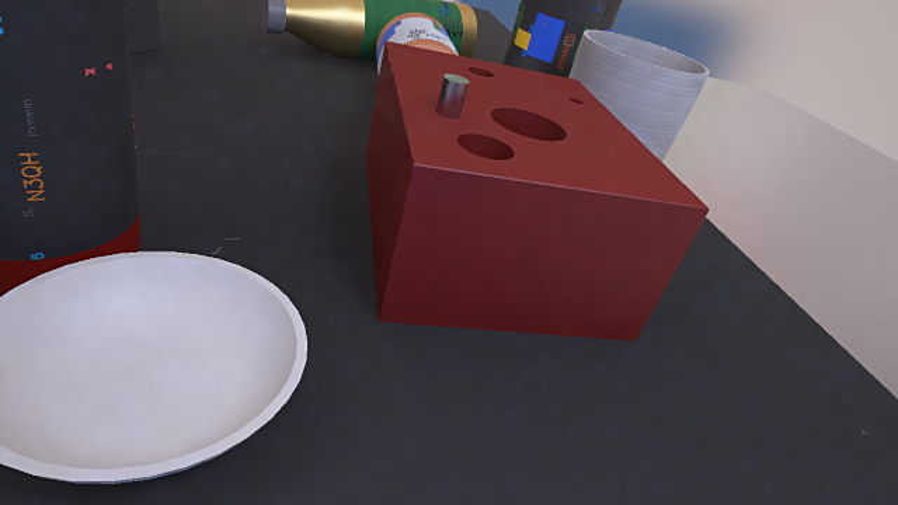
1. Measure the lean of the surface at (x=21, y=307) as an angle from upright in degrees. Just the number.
29
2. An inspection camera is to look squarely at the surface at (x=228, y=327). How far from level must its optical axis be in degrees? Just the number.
53
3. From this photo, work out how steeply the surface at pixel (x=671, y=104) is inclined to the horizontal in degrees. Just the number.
88
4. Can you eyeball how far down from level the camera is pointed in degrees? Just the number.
32
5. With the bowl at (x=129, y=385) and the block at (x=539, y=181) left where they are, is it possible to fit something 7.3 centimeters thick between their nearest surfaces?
No
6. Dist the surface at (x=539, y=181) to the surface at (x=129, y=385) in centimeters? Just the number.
14.1
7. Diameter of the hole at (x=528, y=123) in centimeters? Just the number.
3.4
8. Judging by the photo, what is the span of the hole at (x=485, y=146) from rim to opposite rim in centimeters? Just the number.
2.2
